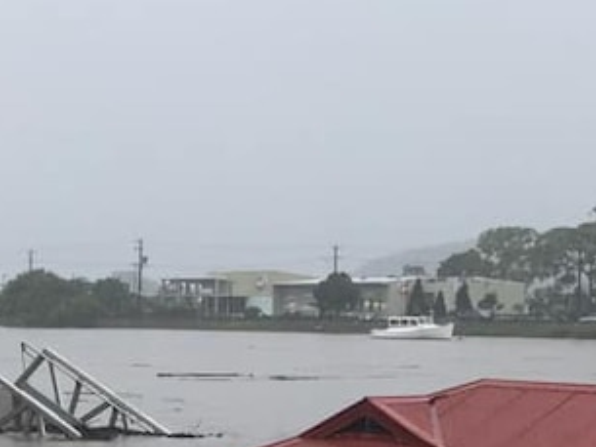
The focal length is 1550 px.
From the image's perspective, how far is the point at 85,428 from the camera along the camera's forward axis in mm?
21243

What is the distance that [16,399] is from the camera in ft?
71.2

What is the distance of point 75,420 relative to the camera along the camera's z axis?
2175 cm

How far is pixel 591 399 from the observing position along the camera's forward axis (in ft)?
51.2

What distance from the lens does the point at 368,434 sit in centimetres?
1612

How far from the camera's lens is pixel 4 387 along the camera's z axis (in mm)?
22207

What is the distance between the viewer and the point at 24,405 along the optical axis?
2159 cm
